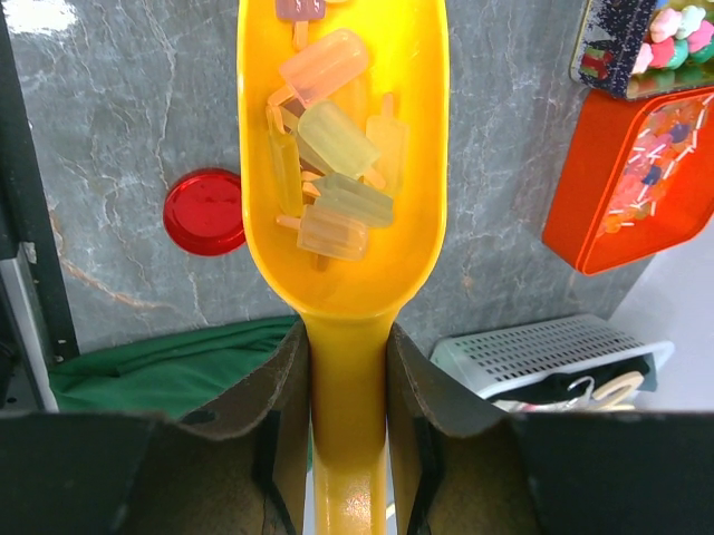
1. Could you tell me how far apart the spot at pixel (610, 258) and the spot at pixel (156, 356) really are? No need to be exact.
approx. 18 inches
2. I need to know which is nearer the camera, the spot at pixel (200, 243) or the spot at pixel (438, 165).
the spot at pixel (438, 165)
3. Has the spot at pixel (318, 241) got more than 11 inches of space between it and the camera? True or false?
false
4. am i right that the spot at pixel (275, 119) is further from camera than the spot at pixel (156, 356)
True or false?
false
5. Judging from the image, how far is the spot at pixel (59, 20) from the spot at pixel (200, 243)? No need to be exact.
approx. 6 inches
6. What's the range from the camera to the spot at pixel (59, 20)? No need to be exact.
approx. 8 inches
